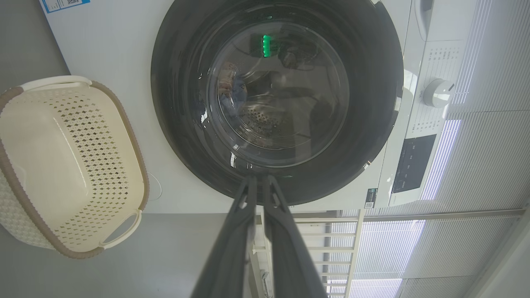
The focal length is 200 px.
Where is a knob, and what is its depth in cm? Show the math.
Pixel: (437, 93)
Endpoints: (432, 106), (444, 80)
Apparent span = √((444 - 432)² + (106 - 80)²) = 29 px
Actual span ≈ 5.3 cm
Depth = focal length × actual span / apparent span = 200 × 5.3 / 29 = 36.6 cm
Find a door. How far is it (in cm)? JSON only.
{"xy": [177, 124], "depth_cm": 42.3}
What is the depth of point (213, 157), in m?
0.469
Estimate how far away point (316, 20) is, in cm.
34.9
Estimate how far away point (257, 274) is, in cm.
200.4
